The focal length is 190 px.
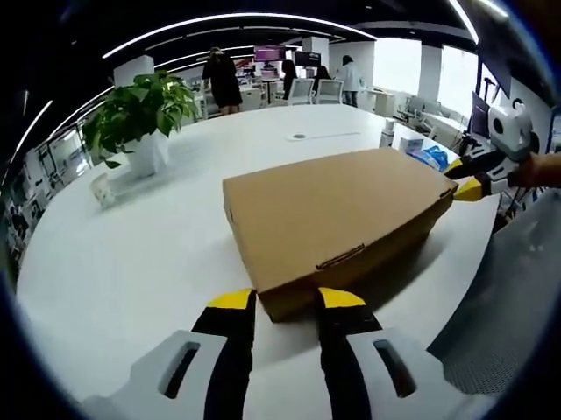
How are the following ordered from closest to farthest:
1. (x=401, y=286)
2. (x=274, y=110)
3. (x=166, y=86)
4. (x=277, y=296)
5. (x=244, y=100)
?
(x=277, y=296) < (x=401, y=286) < (x=166, y=86) < (x=274, y=110) < (x=244, y=100)

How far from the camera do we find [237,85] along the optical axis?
2.254 meters

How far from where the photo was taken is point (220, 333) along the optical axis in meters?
0.063

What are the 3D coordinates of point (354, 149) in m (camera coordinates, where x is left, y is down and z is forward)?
(-0.200, -0.177, 0.506)

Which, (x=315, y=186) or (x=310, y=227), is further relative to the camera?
(x=315, y=186)

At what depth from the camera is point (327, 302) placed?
3.50 inches

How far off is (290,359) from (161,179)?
491mm

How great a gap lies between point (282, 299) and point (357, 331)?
64mm

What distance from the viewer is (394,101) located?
3.755 m

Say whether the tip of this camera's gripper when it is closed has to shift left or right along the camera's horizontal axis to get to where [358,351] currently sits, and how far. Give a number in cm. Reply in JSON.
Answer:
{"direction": "right", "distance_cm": 2.8}

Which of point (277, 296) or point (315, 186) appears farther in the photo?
point (315, 186)

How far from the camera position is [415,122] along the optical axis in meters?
3.364

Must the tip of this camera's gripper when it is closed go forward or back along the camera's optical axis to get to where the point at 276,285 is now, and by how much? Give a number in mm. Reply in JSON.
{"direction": "back", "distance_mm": 21}

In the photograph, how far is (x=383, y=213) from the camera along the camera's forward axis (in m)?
0.147

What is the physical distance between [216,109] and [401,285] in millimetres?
3170

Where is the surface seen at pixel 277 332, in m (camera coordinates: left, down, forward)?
(0.010, 0.131, 0.165)

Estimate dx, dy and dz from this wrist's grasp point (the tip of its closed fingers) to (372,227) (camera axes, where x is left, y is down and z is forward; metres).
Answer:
(-0.070, -0.035, 0.011)

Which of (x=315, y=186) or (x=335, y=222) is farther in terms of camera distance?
(x=315, y=186)

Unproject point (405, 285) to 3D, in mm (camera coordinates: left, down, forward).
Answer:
(-155, 101, 192)

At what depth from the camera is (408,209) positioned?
150mm

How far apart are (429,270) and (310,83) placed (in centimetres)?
301.6

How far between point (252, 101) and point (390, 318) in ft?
9.911

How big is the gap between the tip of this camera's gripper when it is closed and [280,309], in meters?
0.028

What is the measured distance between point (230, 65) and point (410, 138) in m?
2.693

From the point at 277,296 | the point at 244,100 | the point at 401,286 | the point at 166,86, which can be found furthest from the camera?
the point at 244,100

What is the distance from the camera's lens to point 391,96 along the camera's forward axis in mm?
3640

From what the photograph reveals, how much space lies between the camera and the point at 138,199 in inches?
13.72
